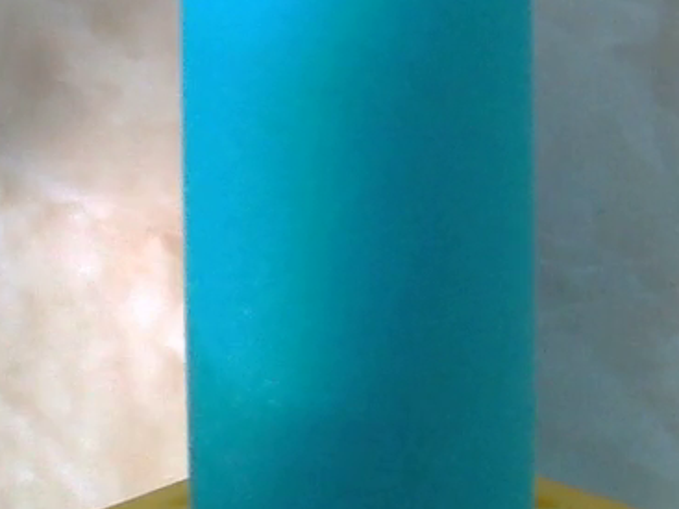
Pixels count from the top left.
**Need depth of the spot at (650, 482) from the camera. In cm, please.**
Its depth is about 14.0 centimeters.

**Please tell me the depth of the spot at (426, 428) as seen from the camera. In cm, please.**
Depth: 4.6 centimeters.

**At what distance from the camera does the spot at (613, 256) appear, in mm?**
Depth: 140 millimeters.

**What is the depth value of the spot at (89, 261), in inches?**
Its depth is about 9.8 inches.

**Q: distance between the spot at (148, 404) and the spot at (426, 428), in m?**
It's about 0.204 meters.

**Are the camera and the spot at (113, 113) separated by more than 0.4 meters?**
No.

